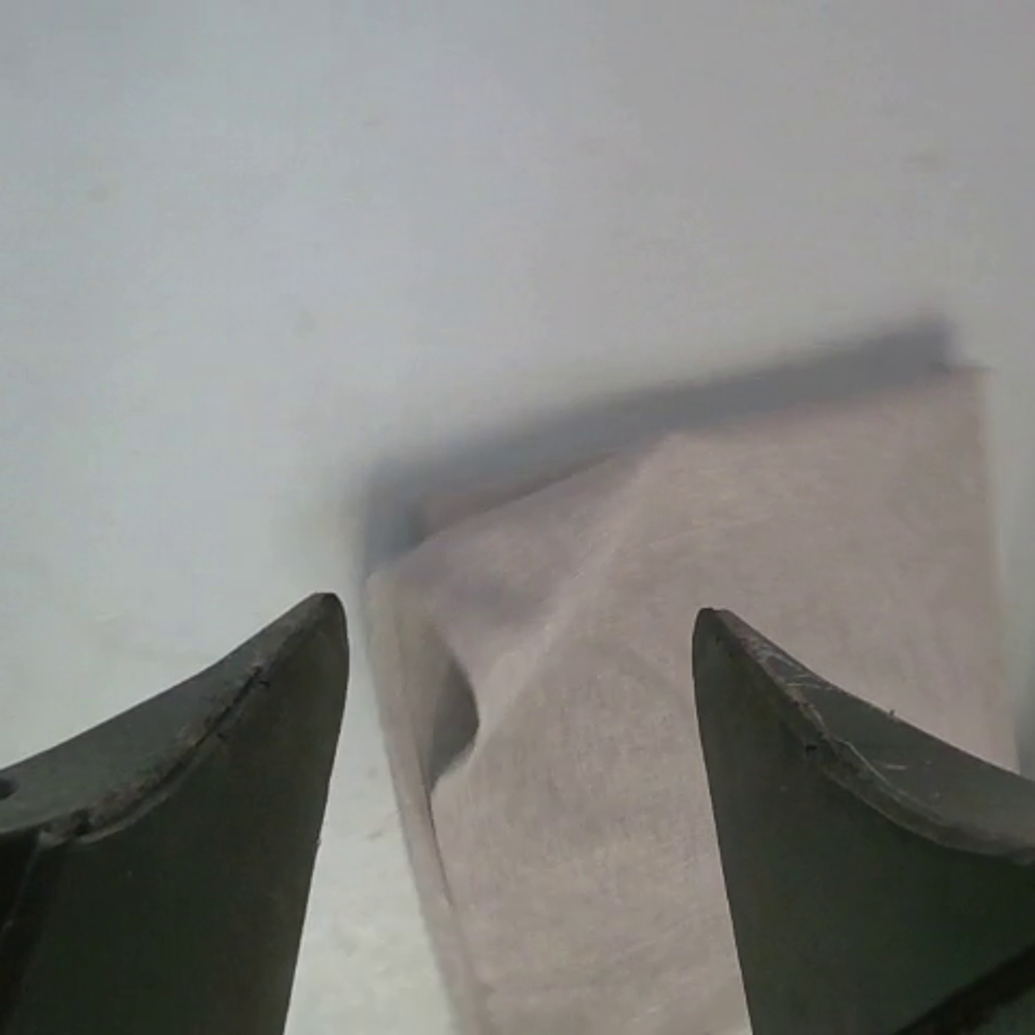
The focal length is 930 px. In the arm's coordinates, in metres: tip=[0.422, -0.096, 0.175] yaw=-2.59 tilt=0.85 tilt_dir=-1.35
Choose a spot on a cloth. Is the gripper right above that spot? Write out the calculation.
Cloth: pixel (796, 516)
Going straight down, the gripper lands at: (346, 532)
Offset right in the image ≈ 0.174 m
Offset up in the image ≈ 0.000 m
Image right, in the arm's axes = (cos(yaw), sin(yaw)) = (cos(-2.59), sin(-2.59)) = (-0.852, -0.524)
Image up, in the arm's axes = (-sin(yaw), cos(yaw)) = (0.524, -0.852)
Move = offset right · image right + offset up · image up = 0.174 · (-0.852, -0.524) + 0.000 · (0.524, -0.852) = (-0.148, -0.091) m
Target = tip + move = (0.422, -0.096) + (-0.148, -0.091) = (0.274, -0.187) m
Length of the move = √((-0.148)² + (-0.091)²) = 0.174 m
Lined up (within 0.02 m)? 0.174 ≥ 0.02, so no
